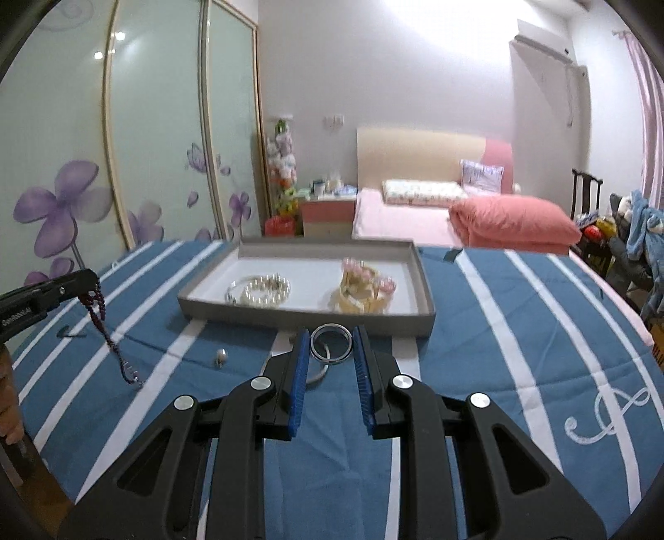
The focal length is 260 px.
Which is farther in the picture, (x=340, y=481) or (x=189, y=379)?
(x=189, y=379)

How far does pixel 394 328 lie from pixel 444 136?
218.6cm

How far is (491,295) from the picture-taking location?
0.33m

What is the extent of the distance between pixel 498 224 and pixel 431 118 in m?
1.40

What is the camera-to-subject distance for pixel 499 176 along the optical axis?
1819 mm

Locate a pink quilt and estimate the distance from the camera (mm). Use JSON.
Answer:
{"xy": [515, 220], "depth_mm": 976}

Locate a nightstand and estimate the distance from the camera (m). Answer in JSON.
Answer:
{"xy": [328, 216], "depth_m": 2.051}

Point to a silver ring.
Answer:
(331, 344)

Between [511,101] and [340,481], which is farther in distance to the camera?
[511,101]

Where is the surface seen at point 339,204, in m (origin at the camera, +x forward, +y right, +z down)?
(1.989, 0.059, -0.510)

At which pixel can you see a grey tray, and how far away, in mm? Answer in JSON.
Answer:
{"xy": [307, 318], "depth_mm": 275}

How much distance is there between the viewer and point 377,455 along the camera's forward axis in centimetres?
15.8

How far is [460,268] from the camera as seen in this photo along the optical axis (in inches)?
15.91

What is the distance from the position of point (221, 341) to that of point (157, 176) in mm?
1193

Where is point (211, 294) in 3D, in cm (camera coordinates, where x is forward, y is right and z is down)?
(36.6, -18.8, 3.8)

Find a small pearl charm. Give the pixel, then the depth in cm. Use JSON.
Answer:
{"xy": [221, 355], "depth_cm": 24.8}

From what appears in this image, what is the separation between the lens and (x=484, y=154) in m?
1.82

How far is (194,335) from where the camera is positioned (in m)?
0.29

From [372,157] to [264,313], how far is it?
6.797ft

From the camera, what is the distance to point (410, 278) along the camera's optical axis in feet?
1.26

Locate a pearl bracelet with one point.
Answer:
(266, 290)

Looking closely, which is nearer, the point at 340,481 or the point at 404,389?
the point at 404,389

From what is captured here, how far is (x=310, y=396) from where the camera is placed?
213 millimetres
